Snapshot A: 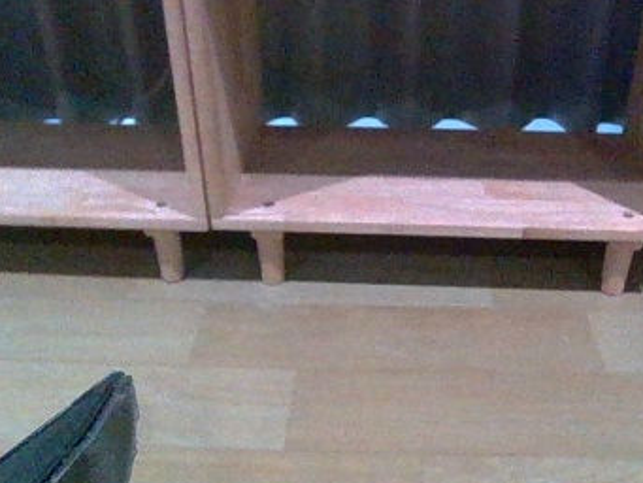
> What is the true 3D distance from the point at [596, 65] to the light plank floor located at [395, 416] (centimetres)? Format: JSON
{"estimate_cm": 62.9}
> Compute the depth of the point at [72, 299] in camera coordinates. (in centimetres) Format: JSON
{"estimate_cm": 103.9}
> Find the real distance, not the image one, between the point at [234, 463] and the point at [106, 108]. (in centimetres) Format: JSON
{"estimate_cm": 69.0}
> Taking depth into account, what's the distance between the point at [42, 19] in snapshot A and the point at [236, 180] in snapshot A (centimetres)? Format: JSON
{"estimate_cm": 41.3}
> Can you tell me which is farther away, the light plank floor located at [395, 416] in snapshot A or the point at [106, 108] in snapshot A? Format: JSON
{"estimate": "point at [106, 108] in snapshot A"}
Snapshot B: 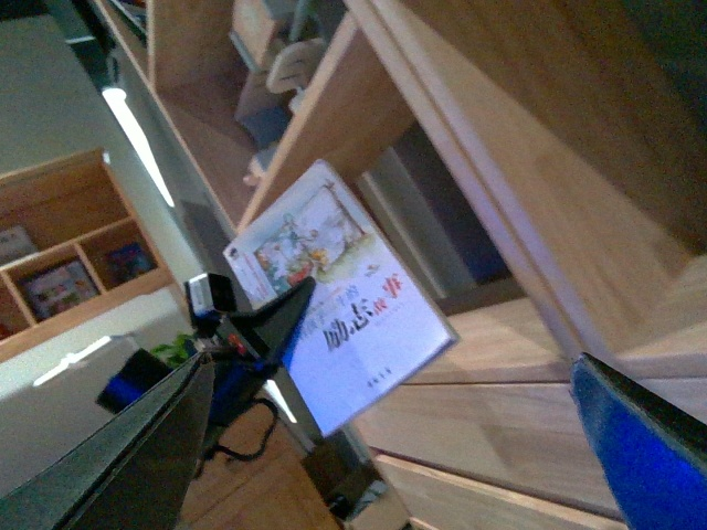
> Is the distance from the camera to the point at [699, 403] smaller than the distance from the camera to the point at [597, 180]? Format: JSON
{"estimate": true}
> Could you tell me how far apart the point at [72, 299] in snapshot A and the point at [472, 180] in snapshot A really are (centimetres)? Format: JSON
{"estimate_cm": 57.4}
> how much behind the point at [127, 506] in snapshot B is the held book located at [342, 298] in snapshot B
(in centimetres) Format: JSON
{"estimate_cm": 30.5}
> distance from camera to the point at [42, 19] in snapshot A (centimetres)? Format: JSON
{"estimate_cm": 117.0}
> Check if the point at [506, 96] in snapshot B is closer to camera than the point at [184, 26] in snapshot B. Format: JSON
{"estimate": true}
